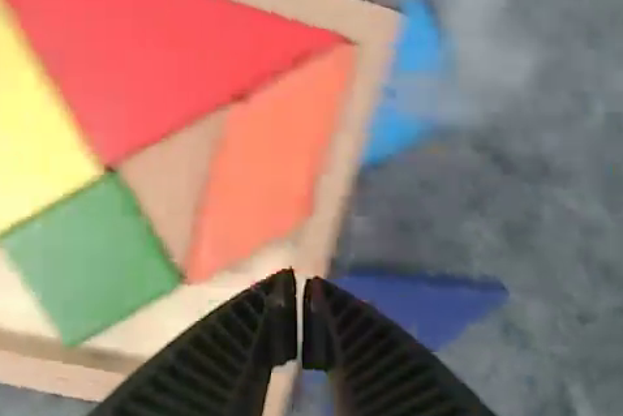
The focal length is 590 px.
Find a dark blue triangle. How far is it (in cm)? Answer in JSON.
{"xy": [426, 303], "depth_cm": 16.8}
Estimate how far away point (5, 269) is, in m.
0.162
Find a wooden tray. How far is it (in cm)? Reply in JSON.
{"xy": [366, 80], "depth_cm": 15.6}
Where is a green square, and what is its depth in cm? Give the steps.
Position in the image: (86, 253)
Endpoints: (32, 295), (150, 225)
Span in pixels = √((150 − 32)² + (295 − 225)²) = 137 px
True span ≈ 3.6 cm
Distance from the camera = focal length × true span / span in pixels = 590 × 3.6 / 137 = 15.5 cm
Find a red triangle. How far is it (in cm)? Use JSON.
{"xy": [138, 47], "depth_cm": 15.0}
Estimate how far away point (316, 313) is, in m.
0.115
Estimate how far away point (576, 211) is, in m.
0.173
